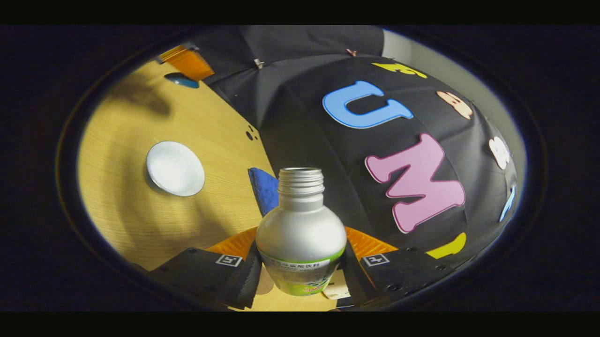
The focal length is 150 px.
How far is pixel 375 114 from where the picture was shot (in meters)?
0.444

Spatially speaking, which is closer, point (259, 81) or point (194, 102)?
point (194, 102)

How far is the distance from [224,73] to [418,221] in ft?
3.409

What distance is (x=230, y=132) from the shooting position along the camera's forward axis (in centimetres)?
40.0

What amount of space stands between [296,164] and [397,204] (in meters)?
0.401

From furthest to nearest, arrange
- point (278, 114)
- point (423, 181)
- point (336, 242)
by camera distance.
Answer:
point (278, 114) > point (423, 181) > point (336, 242)

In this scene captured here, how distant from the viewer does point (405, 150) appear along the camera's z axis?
1.400ft

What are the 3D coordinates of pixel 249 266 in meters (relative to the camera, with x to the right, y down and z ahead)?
(-0.030, 0.062, 0.067)

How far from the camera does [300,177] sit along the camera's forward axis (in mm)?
86

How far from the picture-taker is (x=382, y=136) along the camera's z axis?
0.455m

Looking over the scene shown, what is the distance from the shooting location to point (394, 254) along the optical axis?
65 mm

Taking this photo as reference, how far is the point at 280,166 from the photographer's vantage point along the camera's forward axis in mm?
572

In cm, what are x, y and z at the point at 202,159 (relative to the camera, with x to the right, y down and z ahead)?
(-19.6, -3.0, 24.7)

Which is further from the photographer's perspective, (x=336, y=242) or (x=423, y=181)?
(x=423, y=181)

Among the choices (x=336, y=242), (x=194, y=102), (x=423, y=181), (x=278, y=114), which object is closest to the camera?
(x=336, y=242)

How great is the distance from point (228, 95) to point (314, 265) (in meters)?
0.728

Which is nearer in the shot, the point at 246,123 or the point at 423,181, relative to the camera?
the point at 423,181

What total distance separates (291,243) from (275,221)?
19 millimetres

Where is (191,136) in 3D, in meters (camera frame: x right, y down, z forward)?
(-0.232, -0.087, 0.241)

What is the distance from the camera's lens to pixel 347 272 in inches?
3.00

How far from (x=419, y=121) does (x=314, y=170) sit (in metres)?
0.601

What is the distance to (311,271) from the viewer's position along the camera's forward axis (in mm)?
78

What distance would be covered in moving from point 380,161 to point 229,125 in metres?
0.519
